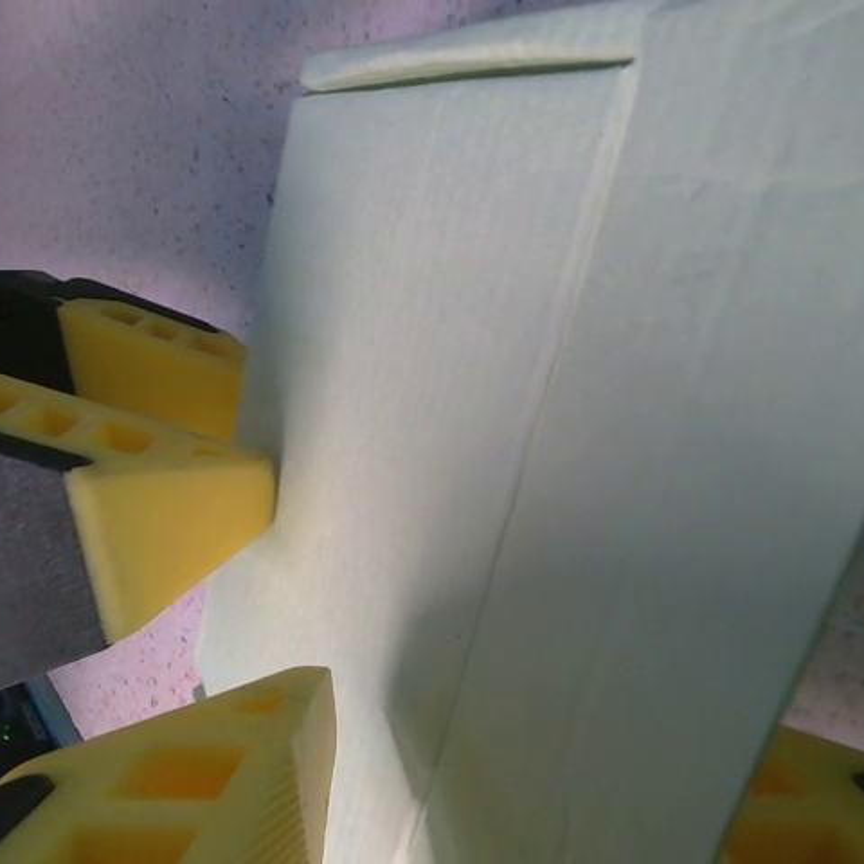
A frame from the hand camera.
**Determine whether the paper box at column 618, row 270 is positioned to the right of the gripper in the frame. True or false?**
True

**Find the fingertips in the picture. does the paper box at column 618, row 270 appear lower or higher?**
Higher

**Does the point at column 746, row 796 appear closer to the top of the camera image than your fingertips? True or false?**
False

